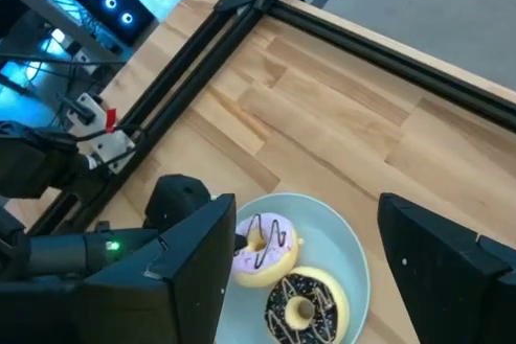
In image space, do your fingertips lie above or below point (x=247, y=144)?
below

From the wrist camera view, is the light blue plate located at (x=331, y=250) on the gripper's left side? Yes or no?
no

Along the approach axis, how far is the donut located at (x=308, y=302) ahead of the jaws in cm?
16

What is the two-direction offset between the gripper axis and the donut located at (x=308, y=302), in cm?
right by 1, then down by 20

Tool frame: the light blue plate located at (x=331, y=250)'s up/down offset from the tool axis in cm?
down by 17

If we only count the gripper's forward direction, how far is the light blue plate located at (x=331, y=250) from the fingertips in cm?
21

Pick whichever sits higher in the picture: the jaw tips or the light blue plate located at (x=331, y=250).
the jaw tips

